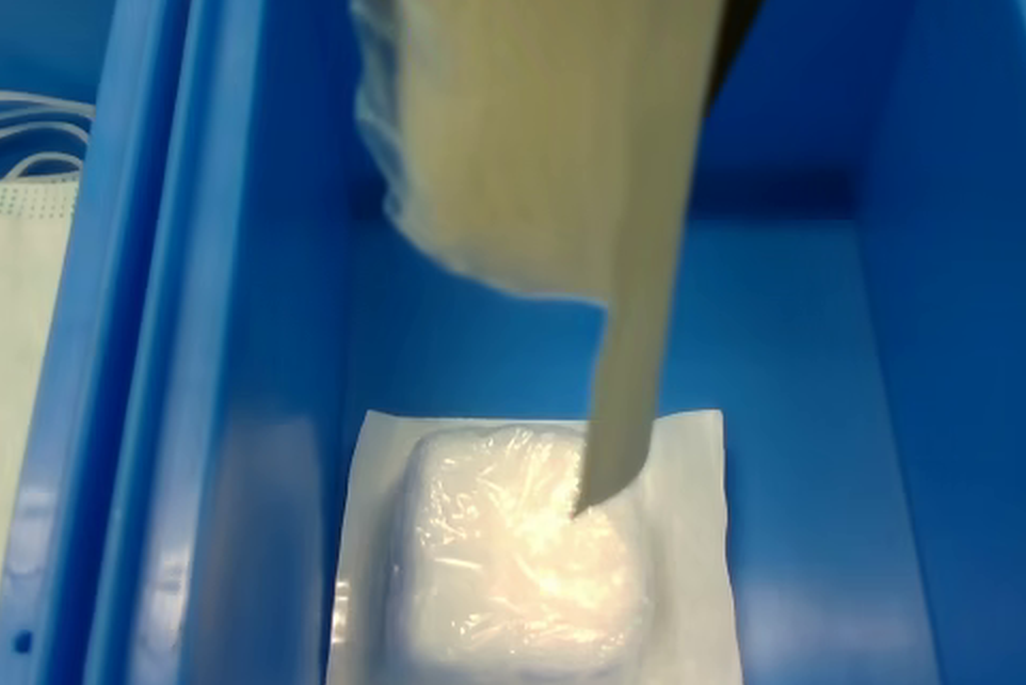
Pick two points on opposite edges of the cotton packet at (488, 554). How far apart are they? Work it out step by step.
Physical size ≈ 8.0 cm
Opposite edges: (340, 554), (724, 554)
Apparent size = 724 - 340 = 384 px
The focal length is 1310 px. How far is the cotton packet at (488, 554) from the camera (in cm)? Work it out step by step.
Depth = focal length × physical size / apparent size = 1310 × 8.0 / 384 = 27.3 cm
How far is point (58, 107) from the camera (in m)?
0.311
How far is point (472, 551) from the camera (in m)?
0.253
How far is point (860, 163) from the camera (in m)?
0.314
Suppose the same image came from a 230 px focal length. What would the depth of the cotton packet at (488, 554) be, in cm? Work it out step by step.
Depth = focal length × physical size / apparent size = 230 × 8.0 / 384 = 4.8 cm
